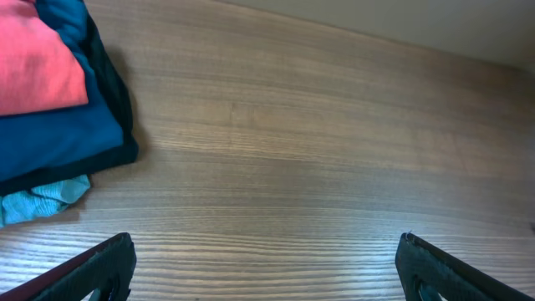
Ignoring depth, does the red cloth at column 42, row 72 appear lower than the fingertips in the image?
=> No.
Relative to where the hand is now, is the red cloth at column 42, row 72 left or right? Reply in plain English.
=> Left, judging by the image.
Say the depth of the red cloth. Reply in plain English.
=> I'd say 0.237 m.
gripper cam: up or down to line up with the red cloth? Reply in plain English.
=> Up, in the camera frame.
